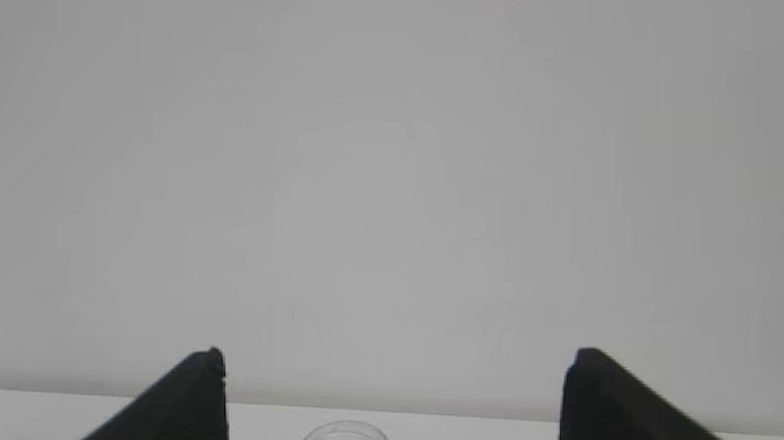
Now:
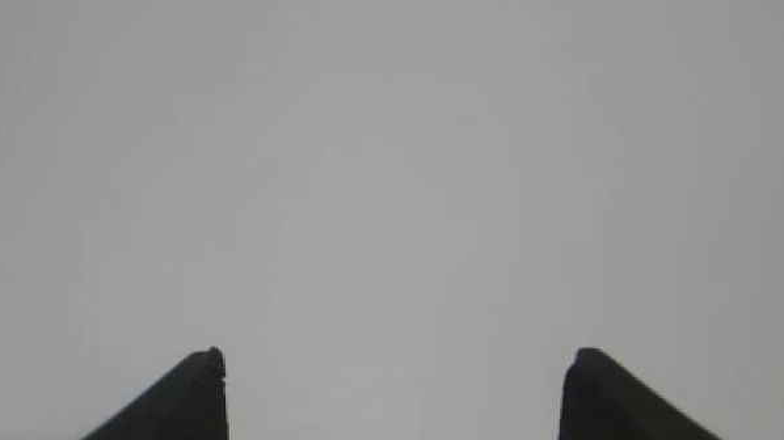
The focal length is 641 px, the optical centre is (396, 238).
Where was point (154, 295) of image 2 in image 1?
[157, 209]
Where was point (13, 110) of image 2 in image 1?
[13, 13]
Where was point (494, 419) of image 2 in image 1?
[502, 336]
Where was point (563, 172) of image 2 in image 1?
[571, 68]
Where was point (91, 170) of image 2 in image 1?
[91, 75]
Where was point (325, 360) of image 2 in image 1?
[331, 277]
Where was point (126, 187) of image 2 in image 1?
[127, 93]
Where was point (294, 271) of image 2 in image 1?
[298, 181]
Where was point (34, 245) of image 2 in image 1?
[36, 157]
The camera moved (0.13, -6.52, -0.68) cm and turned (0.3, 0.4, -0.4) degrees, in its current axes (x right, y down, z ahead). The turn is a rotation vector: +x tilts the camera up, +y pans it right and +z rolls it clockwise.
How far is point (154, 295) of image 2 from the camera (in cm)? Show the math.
Same point in image 1: (157, 209)
Lens distortion: small
Without the rotation = (157, 209) rotated by (-0.3, -0.4, 0.4) degrees = (152, 211)
Shift in y = 211 - 295 = -84 px
Pixels from centre = 211 - 238 = -27 px
Depth = (focal length × move down - pixels from centre × move ahead) / shift = (641 × (-6.52) - (-27) × (-0.68)) / (-84) = (-4179.32 - 18.36) / (-84) = -4197.68 / (-84) = 50.0 cm
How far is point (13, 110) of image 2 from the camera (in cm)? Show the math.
Same point in image 1: (13, 13)
Lens distortion: small
Without the rotation = (13, 13) rotated by (-0.3, -0.4, 0.4) degrees = (9, 13)
Shift in y = 13 - 110 = -97 px
Pixels from centre = 13 - 238 = -225 px
Depth = (focal length × move down - pixels from centre × move ahead) / shift = (641 × (-6.52) - (-225) × (-0.68)) / (-97) = (-4179.32 - 153) / (-97) = -4332.32 / (-97) = 44.7 cm
